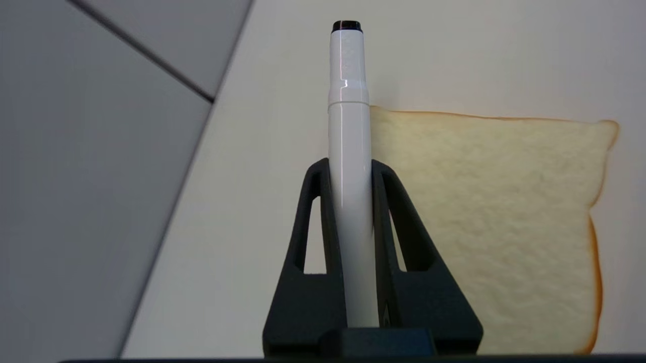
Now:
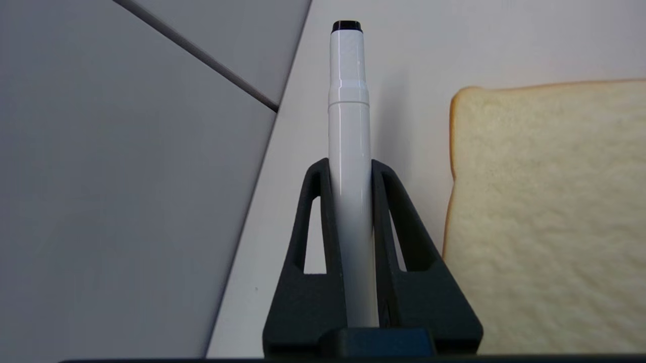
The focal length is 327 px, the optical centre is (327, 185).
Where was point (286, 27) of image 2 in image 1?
[227, 24]
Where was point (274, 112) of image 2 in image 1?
[210, 104]
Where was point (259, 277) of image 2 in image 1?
[186, 259]
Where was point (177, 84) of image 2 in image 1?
[112, 73]
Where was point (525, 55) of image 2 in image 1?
[425, 84]
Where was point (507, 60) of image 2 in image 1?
[411, 86]
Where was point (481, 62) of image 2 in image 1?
[392, 84]
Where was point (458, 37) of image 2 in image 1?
[376, 59]
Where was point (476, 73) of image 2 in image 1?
[387, 94]
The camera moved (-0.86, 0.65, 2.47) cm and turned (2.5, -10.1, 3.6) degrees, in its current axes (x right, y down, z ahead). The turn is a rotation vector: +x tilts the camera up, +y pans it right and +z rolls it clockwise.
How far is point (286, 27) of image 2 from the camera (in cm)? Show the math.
Match in image 1: (227, 24)
Lens distortion: small
Corrected for the turn = (227, 24) rotated by (-2.5, 10.1, -3.6) degrees = (280, 52)
Parallax in y = 52 - 27 = 25 px
Pixels from centre = 52 - 185 = -133 px
Depth = (focal length × move down - pixels from centre × move ahead) / parallax = (327 × 0.65 - (-133) × 2.47) / 25 = (212.55 - (-328.51)) / 25 = 541.06 / 25 = 21.6 cm
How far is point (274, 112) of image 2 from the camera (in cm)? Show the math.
Match in image 1: (210, 104)
Lens distortion: small
Corrected for the turn = (210, 104) rotated by (-2.5, 10.1, -3.6) degrees = (268, 128)
Parallax in y = 128 - 112 = 16 px
Pixels from centre = 128 - 185 = -57 px
Depth = (focal length × move down - pixels from centre × move ahead) / parallax = (327 × 0.65 - (-57) × 2.47) / 16 = (212.55 - (-140.79)) / 16 = 353.34 / 16 = 22.1 cm
